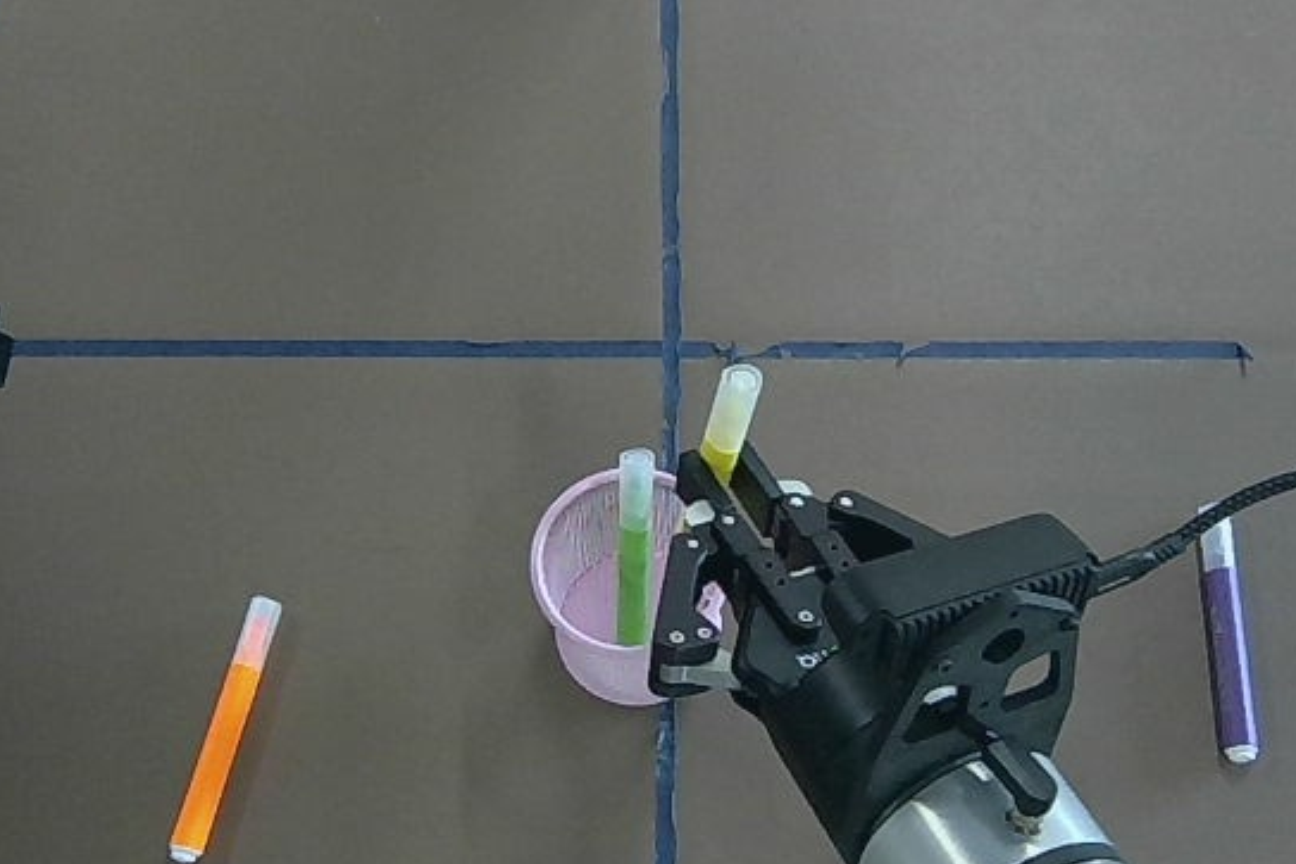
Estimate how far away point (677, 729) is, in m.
0.824
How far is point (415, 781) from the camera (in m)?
0.814
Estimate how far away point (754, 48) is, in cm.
97.0
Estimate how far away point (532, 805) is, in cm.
81.3
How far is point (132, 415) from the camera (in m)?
0.885
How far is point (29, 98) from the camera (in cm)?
94.6
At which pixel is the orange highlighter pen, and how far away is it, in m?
(263, 612), 0.835 m
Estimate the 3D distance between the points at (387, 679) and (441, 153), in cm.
30.9
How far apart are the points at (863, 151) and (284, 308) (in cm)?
33.3
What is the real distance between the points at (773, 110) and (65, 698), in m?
0.498
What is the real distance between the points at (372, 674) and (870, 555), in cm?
30.7
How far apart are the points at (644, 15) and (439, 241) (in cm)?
18.9
